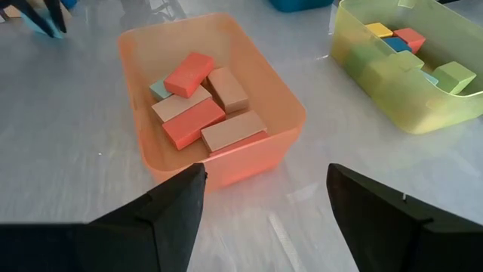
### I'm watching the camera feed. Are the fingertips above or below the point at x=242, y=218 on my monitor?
Above

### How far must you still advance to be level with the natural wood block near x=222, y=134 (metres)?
About 0.129 metres

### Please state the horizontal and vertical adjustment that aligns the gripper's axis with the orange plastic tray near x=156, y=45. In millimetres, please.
Left 106 millimetres, then up 53 millimetres

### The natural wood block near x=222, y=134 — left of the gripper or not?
Yes

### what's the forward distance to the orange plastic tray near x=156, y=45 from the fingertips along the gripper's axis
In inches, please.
About 7.6 inches

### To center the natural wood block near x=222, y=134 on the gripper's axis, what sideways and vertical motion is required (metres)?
Left 0.030 metres, then down 0.028 metres

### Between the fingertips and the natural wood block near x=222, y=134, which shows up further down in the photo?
The fingertips

